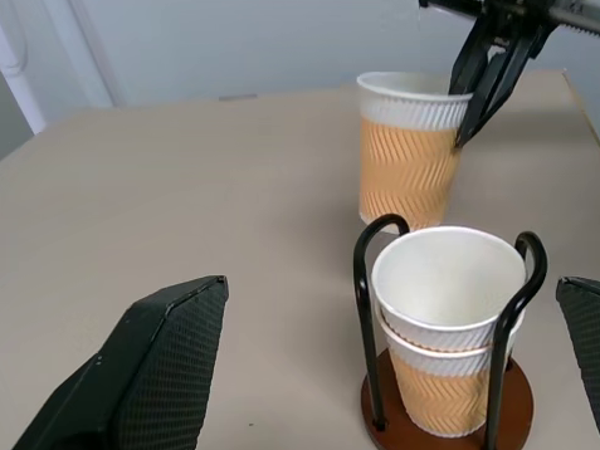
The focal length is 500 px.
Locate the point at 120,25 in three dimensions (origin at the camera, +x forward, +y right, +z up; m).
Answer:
(0.891, -0.305, 0.340)

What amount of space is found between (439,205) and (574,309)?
24.7cm

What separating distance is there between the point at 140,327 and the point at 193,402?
0.060ft

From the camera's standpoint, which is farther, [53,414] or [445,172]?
[445,172]

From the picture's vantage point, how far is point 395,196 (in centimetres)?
32.8

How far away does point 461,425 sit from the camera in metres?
0.261

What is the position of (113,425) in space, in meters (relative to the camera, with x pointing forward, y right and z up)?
(0.060, -0.022, -0.024)

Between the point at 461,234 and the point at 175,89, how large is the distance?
2.572 ft

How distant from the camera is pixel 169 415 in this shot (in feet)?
0.241

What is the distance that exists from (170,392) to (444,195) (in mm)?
289

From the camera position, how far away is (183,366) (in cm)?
8.0

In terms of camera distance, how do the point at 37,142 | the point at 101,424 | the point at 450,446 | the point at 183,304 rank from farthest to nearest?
the point at 37,142 → the point at 450,446 → the point at 183,304 → the point at 101,424

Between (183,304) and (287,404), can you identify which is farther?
(287,404)

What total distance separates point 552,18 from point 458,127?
0.079 metres

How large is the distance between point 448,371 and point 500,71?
0.170 m

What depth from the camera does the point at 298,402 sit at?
321mm

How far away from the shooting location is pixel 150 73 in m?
0.927

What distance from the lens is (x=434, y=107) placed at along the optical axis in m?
0.283

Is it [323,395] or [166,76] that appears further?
[166,76]

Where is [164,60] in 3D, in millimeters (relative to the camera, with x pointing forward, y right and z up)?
(908, -236, 287)

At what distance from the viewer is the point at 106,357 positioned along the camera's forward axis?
0.226ft

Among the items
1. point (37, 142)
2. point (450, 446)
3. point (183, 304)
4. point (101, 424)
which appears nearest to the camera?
point (101, 424)

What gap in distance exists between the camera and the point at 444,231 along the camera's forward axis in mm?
258
